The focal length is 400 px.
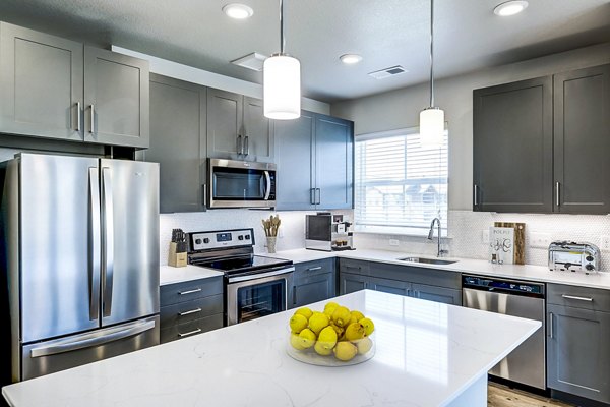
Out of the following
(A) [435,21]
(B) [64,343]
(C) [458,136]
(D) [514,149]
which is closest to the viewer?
(B) [64,343]

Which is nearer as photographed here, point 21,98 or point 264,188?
point 21,98

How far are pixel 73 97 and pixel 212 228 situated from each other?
1.61 meters

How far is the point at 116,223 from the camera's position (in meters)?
2.41

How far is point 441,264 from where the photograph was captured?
3.75 metres

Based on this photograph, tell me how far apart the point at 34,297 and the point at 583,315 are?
337cm

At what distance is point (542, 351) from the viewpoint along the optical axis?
2.88 m

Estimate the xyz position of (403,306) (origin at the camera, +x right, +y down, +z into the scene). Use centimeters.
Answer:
(52, 54, 209)

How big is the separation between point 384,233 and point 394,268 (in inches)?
32.1

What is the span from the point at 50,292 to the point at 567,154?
3531 millimetres

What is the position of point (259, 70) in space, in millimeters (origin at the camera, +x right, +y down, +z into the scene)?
(-411, -1204, 3617)

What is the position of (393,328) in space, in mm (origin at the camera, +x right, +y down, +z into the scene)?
(389, 544, 1741)

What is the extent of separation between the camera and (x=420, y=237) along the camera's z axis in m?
4.13

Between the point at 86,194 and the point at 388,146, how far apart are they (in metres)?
3.14

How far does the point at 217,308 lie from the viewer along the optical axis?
298 cm

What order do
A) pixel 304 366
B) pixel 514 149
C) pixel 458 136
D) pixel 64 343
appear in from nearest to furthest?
pixel 304 366, pixel 64 343, pixel 514 149, pixel 458 136

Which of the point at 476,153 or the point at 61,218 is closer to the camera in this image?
the point at 61,218

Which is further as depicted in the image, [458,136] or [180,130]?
[458,136]

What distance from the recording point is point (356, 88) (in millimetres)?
4234

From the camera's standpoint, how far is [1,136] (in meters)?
2.49

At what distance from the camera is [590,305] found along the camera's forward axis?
2670mm

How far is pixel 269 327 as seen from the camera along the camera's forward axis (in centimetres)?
177

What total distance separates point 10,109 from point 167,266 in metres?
1.57
